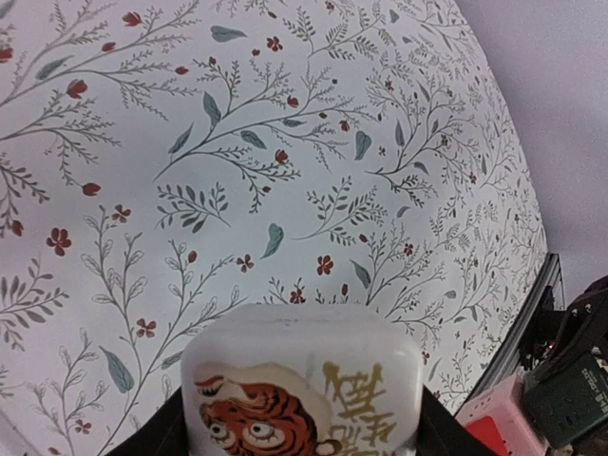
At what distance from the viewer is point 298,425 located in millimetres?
59

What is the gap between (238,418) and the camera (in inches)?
2.36

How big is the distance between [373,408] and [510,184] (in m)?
0.554

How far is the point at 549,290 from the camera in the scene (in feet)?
1.751

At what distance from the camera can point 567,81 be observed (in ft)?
1.474

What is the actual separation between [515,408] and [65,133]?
35.6 cm

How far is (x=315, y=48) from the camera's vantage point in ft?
0.939

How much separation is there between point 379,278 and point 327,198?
90mm

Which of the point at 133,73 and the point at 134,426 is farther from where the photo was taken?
the point at 133,73

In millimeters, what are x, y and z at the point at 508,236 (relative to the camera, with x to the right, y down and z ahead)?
(337, 20, 451)

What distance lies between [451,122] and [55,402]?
509 mm

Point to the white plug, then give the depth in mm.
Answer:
(302, 380), 61 mm

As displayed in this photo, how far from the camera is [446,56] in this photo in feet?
1.389

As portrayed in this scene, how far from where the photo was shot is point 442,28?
436 mm

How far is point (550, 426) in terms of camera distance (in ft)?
0.473

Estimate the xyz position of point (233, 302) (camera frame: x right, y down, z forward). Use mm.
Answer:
(-47, 55, 219)

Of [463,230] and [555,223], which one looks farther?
[555,223]

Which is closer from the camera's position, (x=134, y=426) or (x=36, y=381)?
(x=36, y=381)
